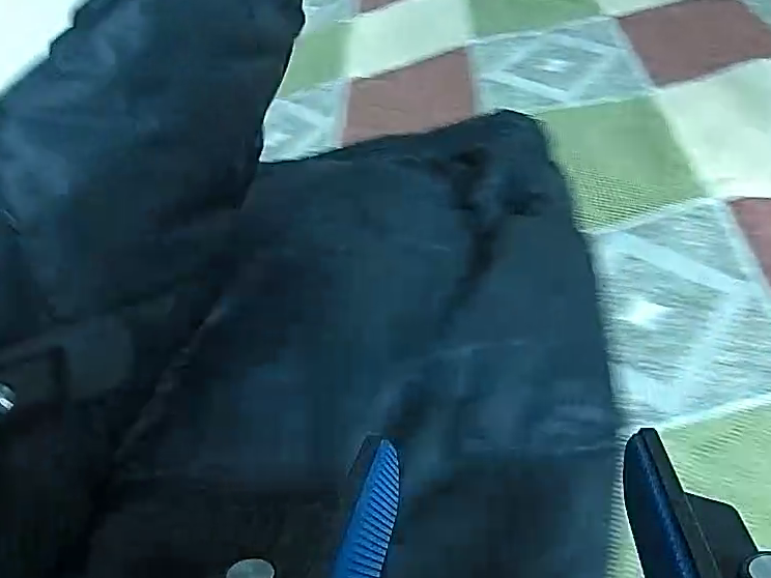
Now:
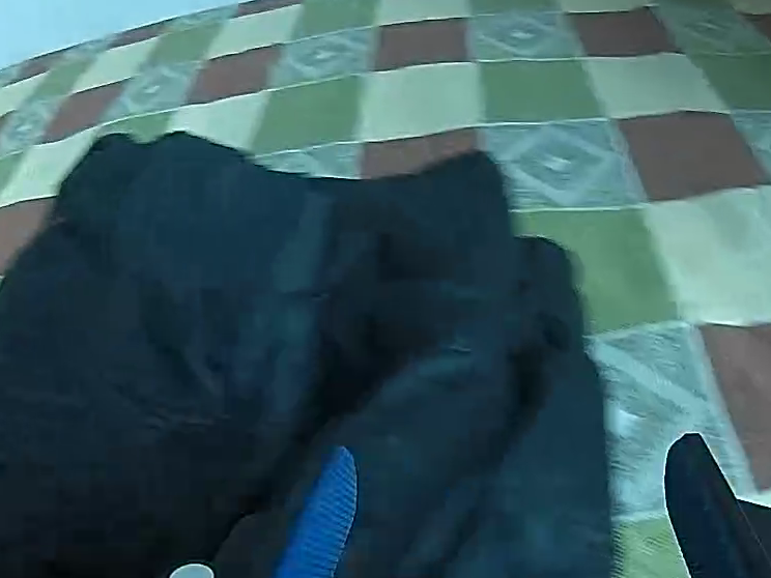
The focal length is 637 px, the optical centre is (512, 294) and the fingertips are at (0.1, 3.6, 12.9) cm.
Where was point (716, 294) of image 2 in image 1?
[746, 168]
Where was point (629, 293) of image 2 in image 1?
[647, 178]
